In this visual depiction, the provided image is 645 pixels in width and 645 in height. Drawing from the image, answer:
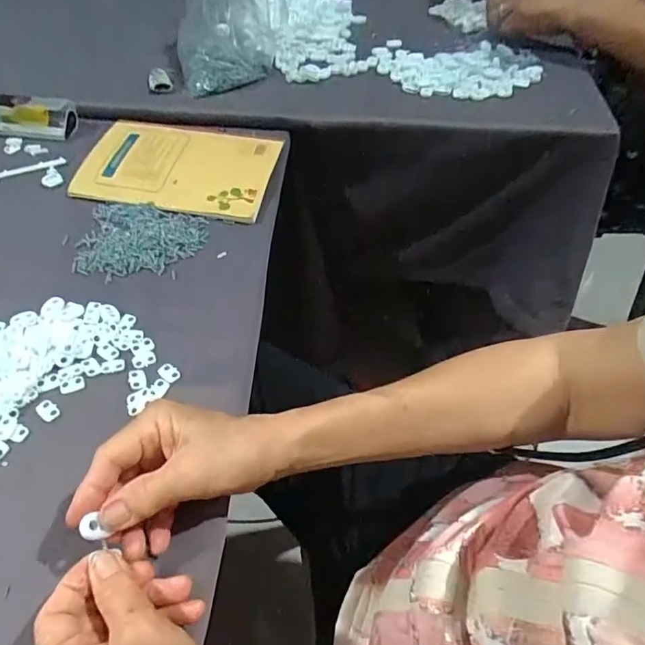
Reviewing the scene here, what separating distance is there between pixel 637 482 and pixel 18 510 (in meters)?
0.353

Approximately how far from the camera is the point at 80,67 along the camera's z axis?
131.2 centimetres

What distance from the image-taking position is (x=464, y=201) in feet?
2.394

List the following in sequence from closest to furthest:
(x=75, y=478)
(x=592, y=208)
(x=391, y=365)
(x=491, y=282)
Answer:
(x=75, y=478) < (x=592, y=208) < (x=491, y=282) < (x=391, y=365)

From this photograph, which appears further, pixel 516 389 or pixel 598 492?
pixel 516 389

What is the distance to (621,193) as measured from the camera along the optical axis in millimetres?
847

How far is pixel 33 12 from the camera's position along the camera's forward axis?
3.969 ft

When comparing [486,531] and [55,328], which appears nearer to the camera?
[486,531]

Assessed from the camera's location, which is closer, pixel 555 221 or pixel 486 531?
pixel 486 531

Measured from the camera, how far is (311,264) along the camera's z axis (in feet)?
2.741

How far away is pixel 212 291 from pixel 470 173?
40.3 cm

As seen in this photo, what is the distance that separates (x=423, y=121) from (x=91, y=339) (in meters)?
0.465

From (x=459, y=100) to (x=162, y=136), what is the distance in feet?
1.220

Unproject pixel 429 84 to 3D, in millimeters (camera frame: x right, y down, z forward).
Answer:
(131, -302, 684)

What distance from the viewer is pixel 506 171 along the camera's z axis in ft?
2.250

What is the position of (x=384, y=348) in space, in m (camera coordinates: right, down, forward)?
(0.103, 0.046, 0.914)

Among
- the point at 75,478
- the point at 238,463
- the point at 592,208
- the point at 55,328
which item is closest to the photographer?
the point at 238,463

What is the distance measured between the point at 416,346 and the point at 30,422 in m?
0.666

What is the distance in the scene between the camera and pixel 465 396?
1.144ft

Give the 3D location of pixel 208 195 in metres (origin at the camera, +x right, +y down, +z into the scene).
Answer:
(-0.123, -0.135, 0.538)

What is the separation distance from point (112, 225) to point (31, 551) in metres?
0.322

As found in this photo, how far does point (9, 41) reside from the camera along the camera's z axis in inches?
50.61

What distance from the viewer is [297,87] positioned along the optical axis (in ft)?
2.286
